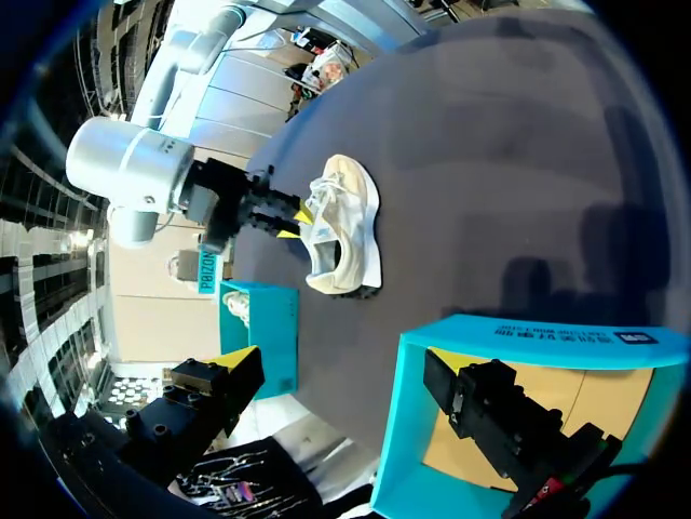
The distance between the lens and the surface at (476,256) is 0.277 metres.
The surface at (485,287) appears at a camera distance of 0.265 metres.
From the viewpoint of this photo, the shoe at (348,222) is 0.366 metres away.
